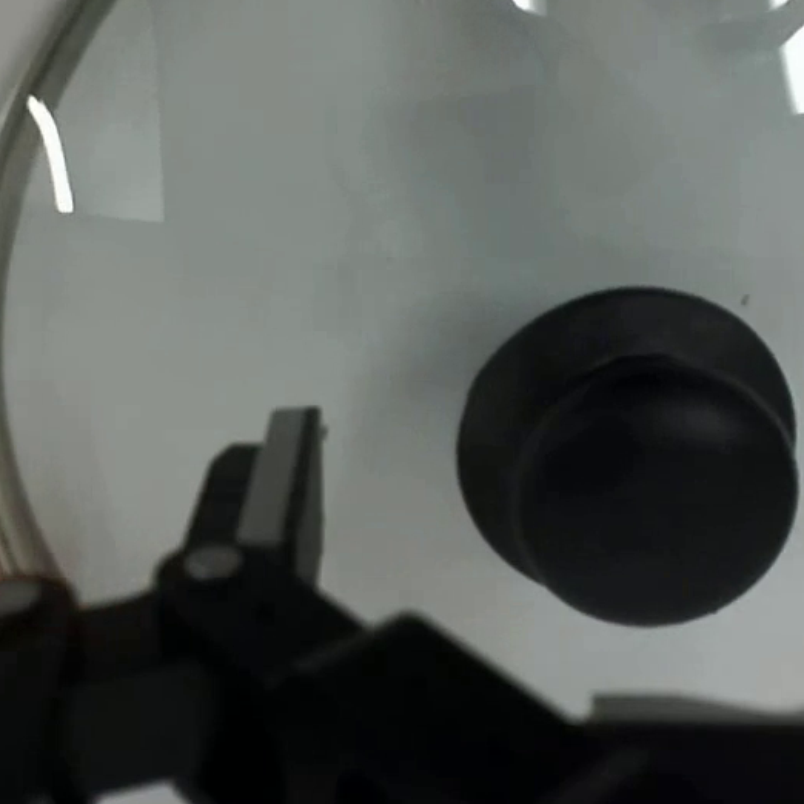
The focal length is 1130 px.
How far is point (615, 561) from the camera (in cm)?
20.0
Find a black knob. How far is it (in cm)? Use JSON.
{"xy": [627, 424], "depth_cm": 19.7}
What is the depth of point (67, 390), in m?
0.240
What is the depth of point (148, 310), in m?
0.235
